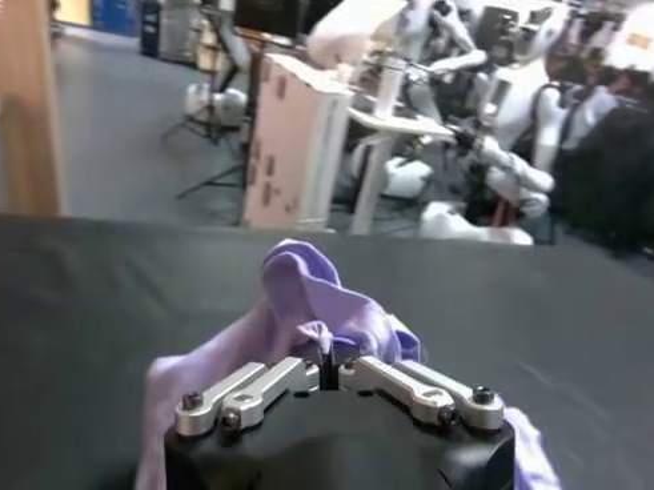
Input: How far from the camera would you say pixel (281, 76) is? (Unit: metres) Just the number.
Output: 1.58
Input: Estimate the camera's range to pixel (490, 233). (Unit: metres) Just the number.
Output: 2.24
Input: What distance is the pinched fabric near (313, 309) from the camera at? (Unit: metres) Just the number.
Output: 0.25
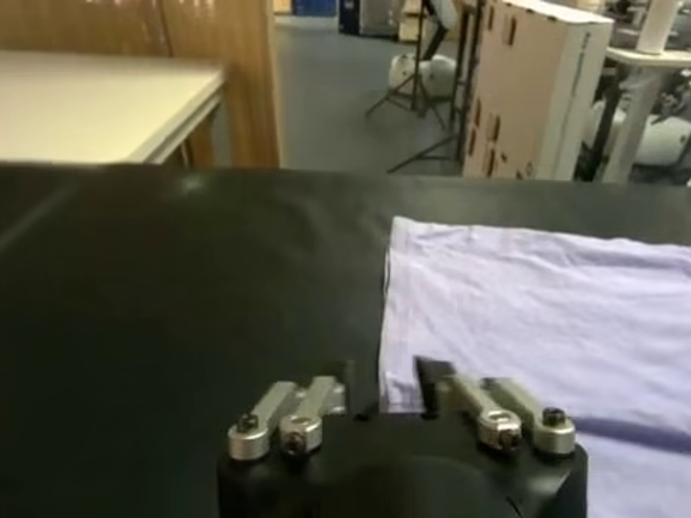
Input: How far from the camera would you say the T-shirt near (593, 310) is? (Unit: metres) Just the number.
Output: 0.34
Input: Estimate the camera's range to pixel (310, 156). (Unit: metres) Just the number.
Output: 2.68
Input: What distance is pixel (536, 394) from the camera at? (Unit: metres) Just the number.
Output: 0.27
